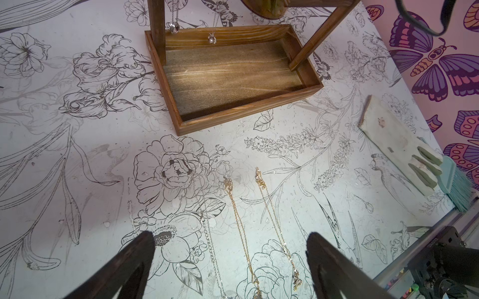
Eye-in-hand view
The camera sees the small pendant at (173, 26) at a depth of 0.24 meters.
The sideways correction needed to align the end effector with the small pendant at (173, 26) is 0.08 meters left.
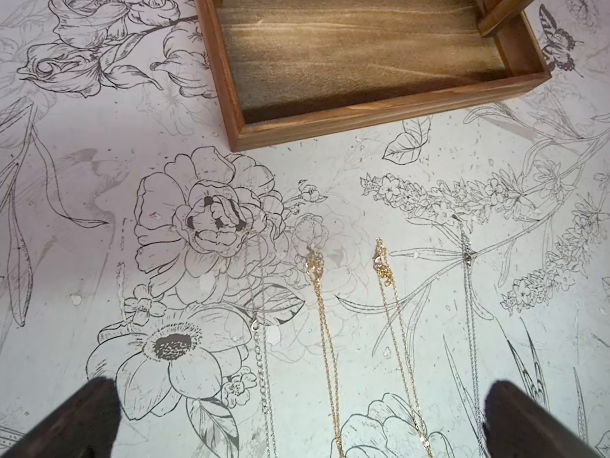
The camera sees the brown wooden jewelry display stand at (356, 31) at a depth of 0.35 meters.
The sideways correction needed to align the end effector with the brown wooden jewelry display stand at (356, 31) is 0.05 meters right.
